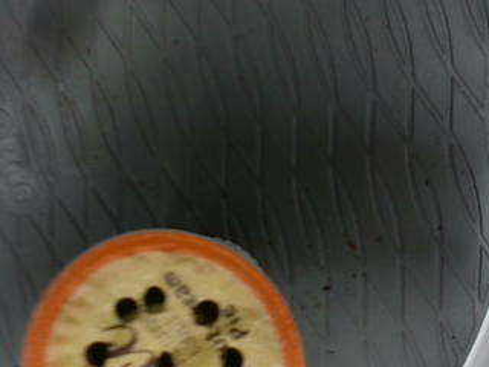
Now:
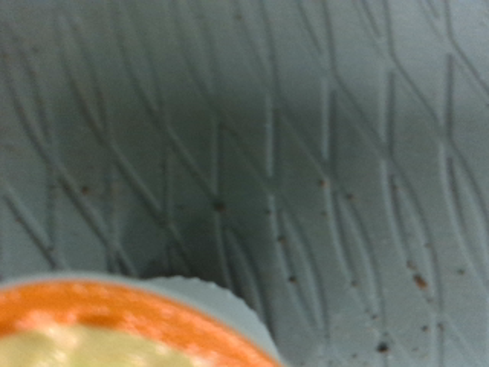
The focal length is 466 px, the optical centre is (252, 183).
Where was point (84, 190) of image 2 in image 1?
[142, 184]
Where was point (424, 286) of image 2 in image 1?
[354, 248]
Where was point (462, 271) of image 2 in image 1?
[379, 239]
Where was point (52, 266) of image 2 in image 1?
[120, 231]
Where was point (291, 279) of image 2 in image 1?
[269, 242]
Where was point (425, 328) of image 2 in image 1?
[354, 275]
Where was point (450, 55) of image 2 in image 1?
[371, 103]
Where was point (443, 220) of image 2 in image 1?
[367, 207]
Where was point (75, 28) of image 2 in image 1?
[139, 83]
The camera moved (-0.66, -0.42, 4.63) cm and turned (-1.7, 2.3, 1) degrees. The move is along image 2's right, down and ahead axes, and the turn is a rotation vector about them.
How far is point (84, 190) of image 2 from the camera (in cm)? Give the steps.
Same point in image 1: (142, 184)
Lens distortion: small
With the camera's turn undone = (142, 184) rotated by (1.7, -2.3, -1) degrees = (122, 172)
Shift in x = 122 - 84 = 38 px
Pixels from centre = 122 - 252 = -130 px
Depth = (focal length × move right - pixels from centre × move ahead) / shift = (466 × (-0.66) - (-130) × 4.63) / 38 = (-307.56 - (-601.9)) / 38 = 294.34 / 38 = 7.7 cm
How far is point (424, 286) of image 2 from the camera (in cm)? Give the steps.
Same point in image 1: (354, 248)
Lens distortion: small
With the camera's turn undone = (354, 248) rotated by (1.7, -2.3, -1) degrees = (335, 232)
Shift in x = 335 - 424 = -89 px
Pixels from centre = 335 - 252 = 83 px
Depth = (focal length × move right - pixels from centre × move ahead) / shift = (466 × (-0.66) - 83 × 4.63) / (-89) = (-307.56 - 384.29) / (-89) = -691.85 / (-89) = 7.8 cm
